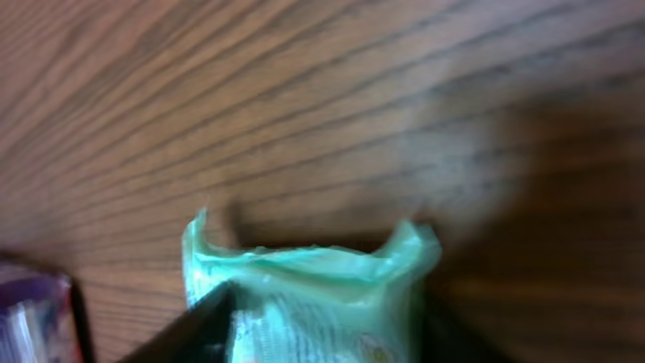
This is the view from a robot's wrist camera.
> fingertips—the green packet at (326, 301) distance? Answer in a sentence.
Measured at the fingertips, my distance to the green packet at (326, 301) is 0.4in.
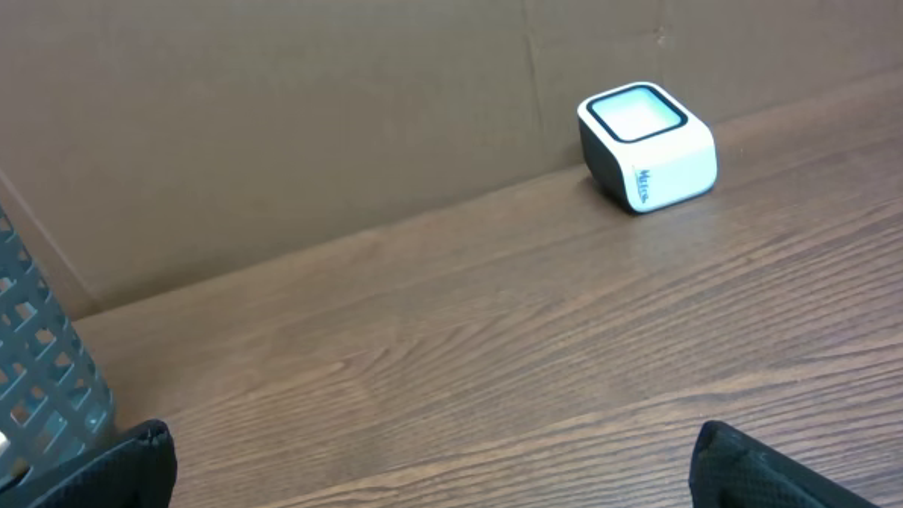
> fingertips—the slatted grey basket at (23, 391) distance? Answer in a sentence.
Measured at the fingertips, my distance to the slatted grey basket at (23, 391) is 12.5in.
